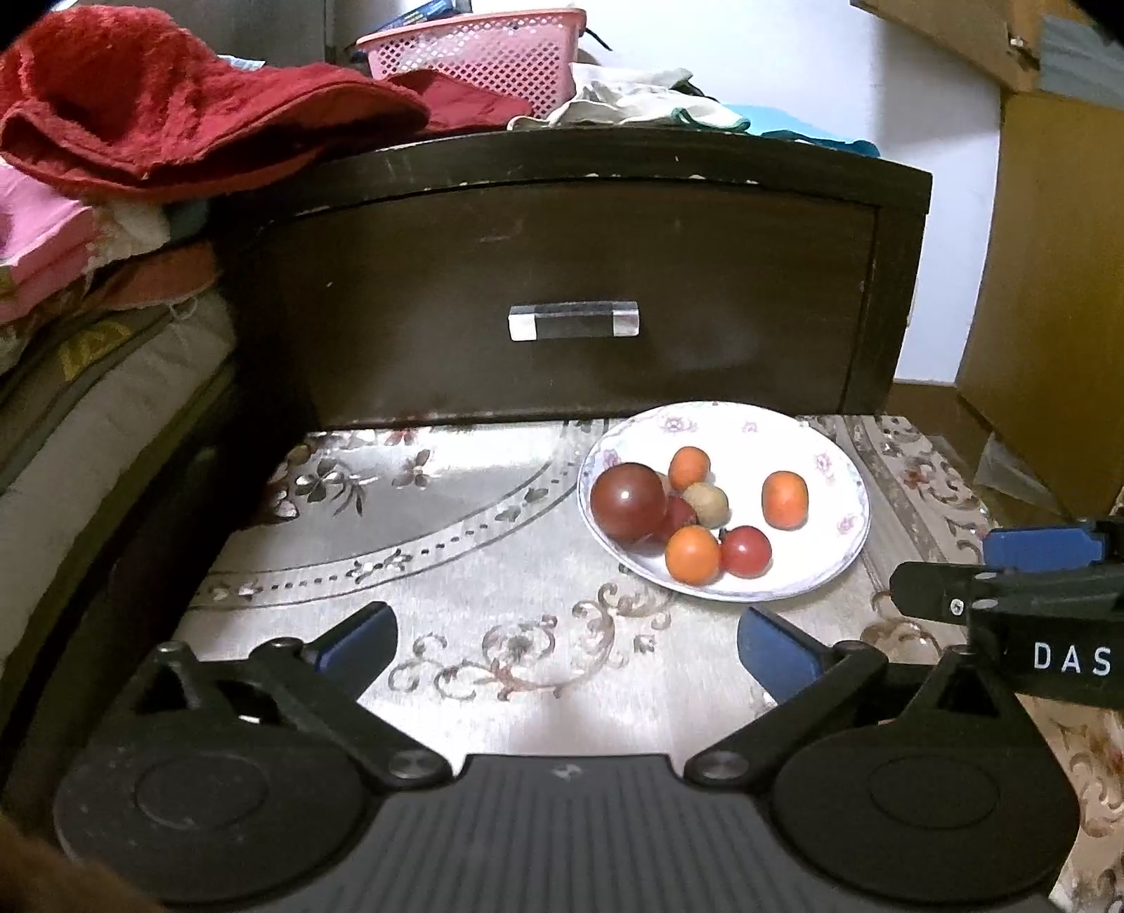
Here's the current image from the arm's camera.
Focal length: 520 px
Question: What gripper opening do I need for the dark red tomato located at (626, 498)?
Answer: Maybe 4.0 cm.

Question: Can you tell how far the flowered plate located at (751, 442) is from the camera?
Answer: It's 35.5 cm away.

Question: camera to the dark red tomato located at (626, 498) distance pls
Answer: Close to 26.3 cm.

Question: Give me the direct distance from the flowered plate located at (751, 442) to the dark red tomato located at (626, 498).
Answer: roughly 14.2 cm

